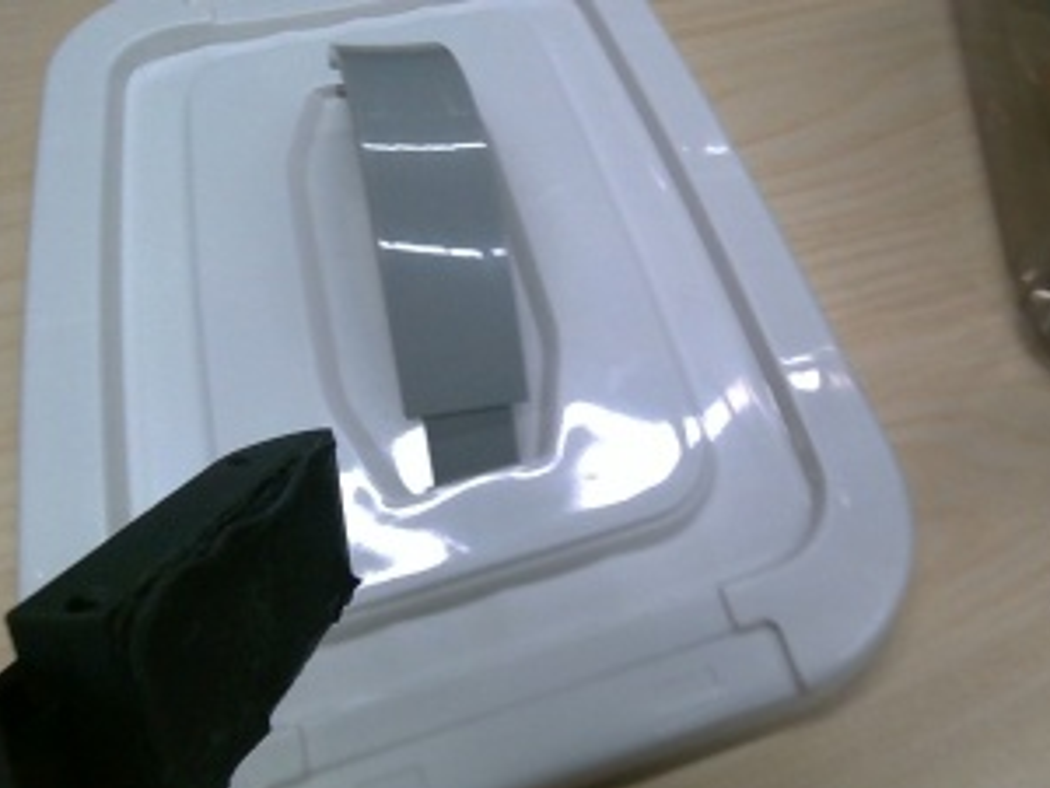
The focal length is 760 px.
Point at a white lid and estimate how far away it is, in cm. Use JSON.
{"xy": [621, 593], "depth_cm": 14.6}
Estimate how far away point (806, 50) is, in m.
0.23
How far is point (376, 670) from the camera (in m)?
0.14
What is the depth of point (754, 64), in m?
0.23
